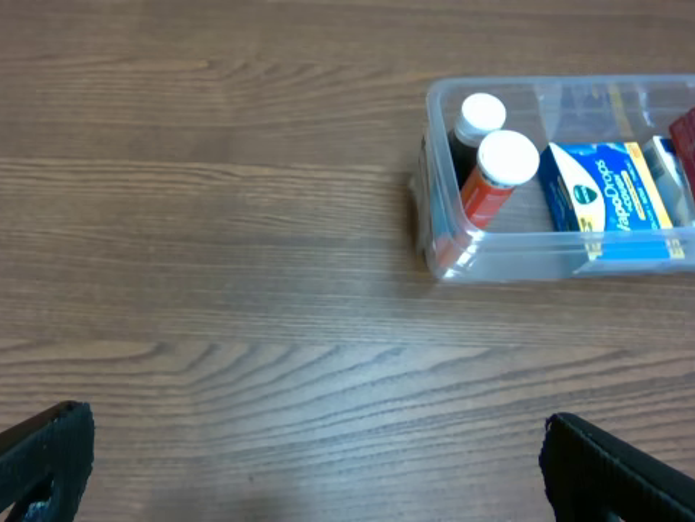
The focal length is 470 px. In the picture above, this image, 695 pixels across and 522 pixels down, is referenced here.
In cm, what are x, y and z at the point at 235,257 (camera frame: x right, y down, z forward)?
(-9.1, -0.3, 37.4)

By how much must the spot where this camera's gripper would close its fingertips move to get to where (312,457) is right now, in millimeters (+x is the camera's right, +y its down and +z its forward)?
(-17, 101, 226)

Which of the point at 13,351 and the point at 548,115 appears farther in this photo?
the point at 548,115

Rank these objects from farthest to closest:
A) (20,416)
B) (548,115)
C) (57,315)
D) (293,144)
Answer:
1. (293,144)
2. (548,115)
3. (57,315)
4. (20,416)

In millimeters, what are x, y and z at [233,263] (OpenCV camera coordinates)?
(-91, 2, 371)

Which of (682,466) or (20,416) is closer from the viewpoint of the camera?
(20,416)

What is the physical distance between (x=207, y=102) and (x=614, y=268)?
1.229ft

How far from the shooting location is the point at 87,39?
1.468ft

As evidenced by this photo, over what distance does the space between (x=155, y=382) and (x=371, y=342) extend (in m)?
0.160

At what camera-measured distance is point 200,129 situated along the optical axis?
0.420 metres

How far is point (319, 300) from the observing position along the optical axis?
14.48 inches

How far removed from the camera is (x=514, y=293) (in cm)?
39.1

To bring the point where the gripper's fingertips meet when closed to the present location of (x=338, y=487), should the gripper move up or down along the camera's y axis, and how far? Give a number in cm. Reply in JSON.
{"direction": "down", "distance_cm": 11.9}

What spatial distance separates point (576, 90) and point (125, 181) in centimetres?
36.6

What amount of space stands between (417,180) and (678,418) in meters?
0.266

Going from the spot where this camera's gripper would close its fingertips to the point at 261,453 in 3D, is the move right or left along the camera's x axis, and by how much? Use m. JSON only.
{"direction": "left", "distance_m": 0.052}

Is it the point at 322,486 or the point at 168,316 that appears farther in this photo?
the point at 168,316

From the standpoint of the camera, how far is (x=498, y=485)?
33.0cm

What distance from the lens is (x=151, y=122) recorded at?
0.417 metres

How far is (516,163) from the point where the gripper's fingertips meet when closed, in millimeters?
220

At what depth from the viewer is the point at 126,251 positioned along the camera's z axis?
0.364 metres

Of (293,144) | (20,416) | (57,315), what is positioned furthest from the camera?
(293,144)

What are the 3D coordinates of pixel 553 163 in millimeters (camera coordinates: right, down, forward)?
(175, -84, 413)

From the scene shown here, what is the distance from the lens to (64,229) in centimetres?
36.5

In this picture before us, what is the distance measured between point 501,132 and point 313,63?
0.846 feet

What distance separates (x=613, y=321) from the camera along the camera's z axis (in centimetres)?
39.2

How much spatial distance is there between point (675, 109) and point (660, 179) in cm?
5.6
